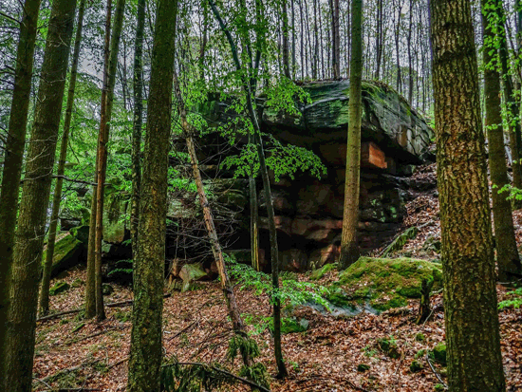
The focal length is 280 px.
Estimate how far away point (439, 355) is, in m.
4.012
